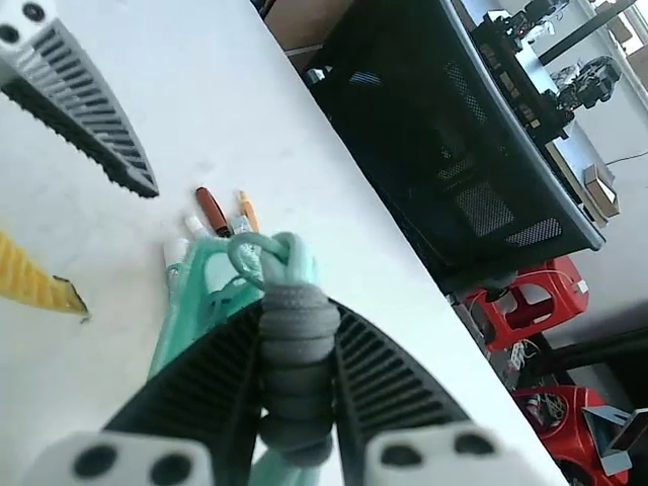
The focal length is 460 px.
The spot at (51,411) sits 26.6 cm from the camera.
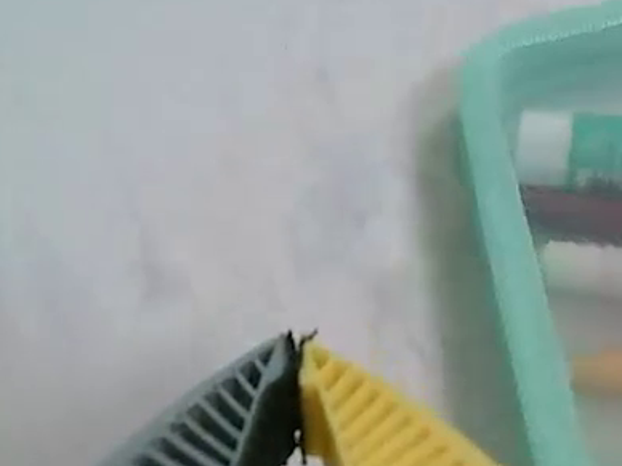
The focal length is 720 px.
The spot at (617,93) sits 19.7 cm from the camera.
